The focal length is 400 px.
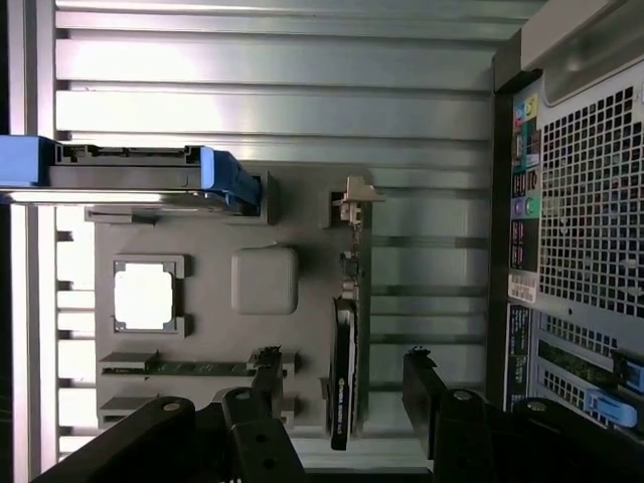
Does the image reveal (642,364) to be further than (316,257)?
No

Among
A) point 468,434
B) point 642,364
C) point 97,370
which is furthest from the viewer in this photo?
point 97,370

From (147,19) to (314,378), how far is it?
316mm

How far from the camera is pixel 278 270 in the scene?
173 millimetres

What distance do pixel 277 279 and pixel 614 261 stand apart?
17.2 centimetres

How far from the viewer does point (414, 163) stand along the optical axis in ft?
1.04

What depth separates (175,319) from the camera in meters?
0.30

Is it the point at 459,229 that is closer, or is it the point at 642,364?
the point at 642,364

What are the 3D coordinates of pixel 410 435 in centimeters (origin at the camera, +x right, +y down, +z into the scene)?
(7.4, 15.6, 32.5)

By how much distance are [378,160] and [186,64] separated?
0.560 ft

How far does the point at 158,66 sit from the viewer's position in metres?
0.31

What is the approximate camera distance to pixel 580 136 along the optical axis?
9.05 inches

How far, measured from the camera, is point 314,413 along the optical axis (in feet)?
1.04

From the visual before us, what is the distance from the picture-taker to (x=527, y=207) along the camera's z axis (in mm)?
282

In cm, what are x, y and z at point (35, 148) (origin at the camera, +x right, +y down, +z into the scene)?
(-11.3, -3.9, 15.6)

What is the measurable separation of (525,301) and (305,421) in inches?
7.55

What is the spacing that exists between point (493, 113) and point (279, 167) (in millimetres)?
170

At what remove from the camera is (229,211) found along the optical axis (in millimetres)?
240

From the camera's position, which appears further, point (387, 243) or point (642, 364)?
point (387, 243)

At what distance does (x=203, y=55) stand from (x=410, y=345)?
0.28 metres

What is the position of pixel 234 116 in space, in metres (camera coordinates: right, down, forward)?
(-0.068, -0.104, 0.314)

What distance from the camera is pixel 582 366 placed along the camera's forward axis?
0.24 m

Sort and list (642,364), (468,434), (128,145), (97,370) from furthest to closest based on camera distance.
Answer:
1. (128,145)
2. (97,370)
3. (642,364)
4. (468,434)
